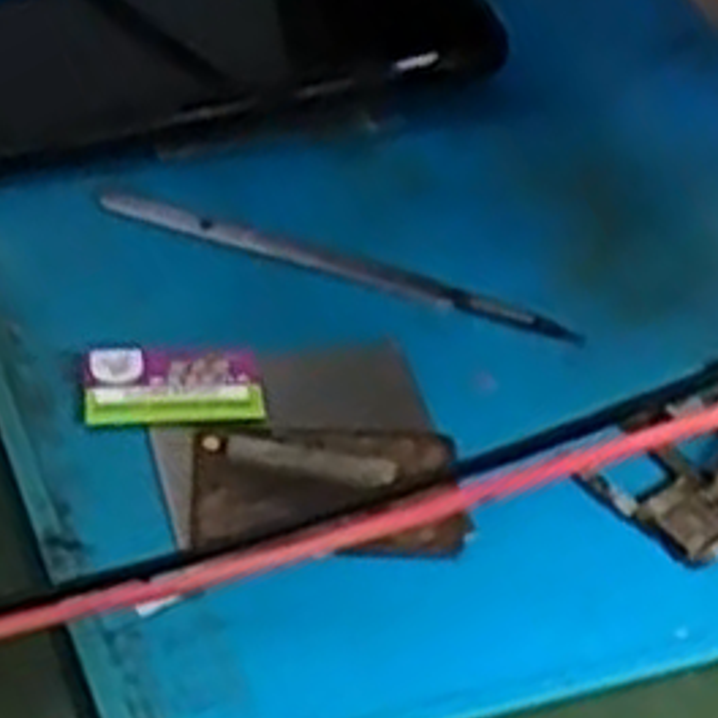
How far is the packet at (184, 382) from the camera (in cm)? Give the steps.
Endpoints: (81, 388), (262, 388)
Real span ~ 4.4 cm
Span in pixels = 262 - 81 = 181 px
Focal length ~ 1720 px
Distance from the camera = focal length * real span / span in pixels = 1720 * 4.4 / 181 = 41.8 cm
